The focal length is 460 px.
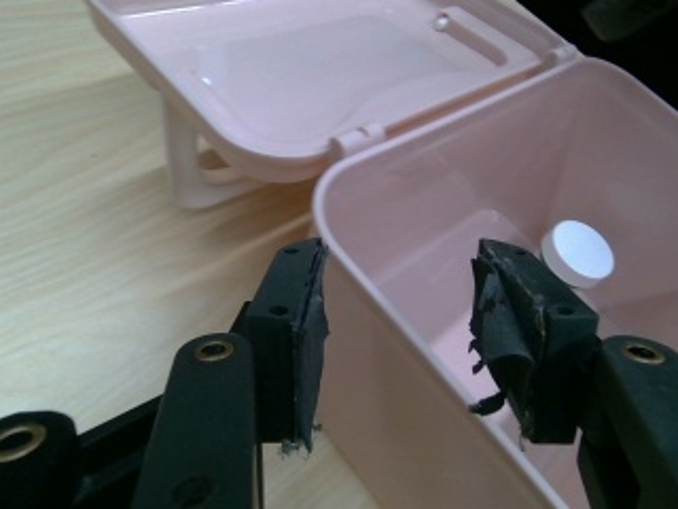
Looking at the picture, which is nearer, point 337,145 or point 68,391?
point 337,145

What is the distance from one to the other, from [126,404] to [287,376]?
0.560 feet

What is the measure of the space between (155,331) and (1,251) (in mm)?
89

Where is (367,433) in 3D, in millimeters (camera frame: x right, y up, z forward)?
(12, -72, 185)

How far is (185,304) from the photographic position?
248 millimetres

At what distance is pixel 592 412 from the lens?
73 millimetres

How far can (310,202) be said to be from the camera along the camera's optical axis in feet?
1.001

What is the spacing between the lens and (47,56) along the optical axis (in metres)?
0.320

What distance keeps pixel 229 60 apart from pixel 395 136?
0.333ft

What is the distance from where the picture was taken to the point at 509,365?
0.081 meters

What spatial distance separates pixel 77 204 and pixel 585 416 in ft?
0.894

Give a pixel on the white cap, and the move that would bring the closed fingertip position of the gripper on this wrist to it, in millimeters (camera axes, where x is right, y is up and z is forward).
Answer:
(579, 253), offset (124, 3, 148)

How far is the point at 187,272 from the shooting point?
25.7 centimetres

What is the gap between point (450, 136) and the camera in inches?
7.72

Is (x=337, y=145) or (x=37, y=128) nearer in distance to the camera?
(x=337, y=145)

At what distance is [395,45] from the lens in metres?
0.272

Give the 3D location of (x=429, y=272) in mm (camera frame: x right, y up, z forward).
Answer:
(59, -12, 297)

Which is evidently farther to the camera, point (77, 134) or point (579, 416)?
point (77, 134)
